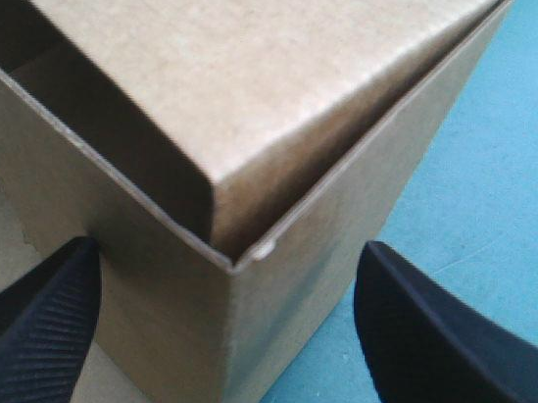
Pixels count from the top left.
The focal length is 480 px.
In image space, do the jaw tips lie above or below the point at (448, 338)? above
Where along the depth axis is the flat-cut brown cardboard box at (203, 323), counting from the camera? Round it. approx. 10cm
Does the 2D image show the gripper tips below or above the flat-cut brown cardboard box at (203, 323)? above
